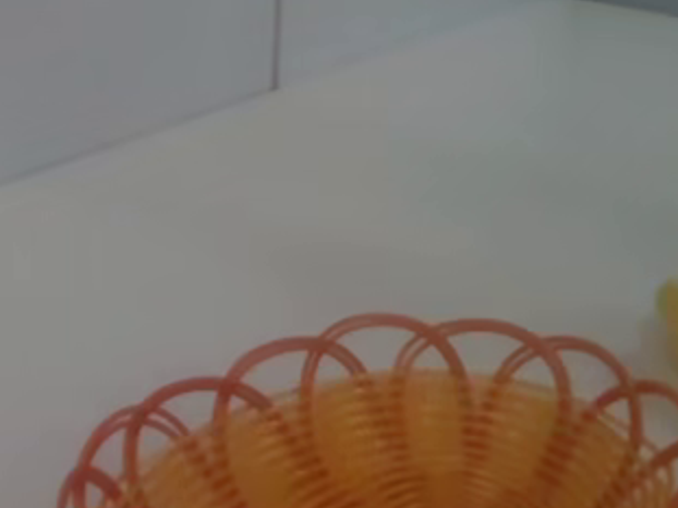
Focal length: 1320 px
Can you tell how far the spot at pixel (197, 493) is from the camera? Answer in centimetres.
36.4 cm.
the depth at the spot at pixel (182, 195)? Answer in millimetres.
596 mm.
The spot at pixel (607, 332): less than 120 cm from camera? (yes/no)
Yes.
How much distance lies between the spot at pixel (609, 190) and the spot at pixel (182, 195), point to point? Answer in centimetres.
19.7 cm.
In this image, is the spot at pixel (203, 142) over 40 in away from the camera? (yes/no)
No.
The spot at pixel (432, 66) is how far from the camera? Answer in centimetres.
79.3 cm.
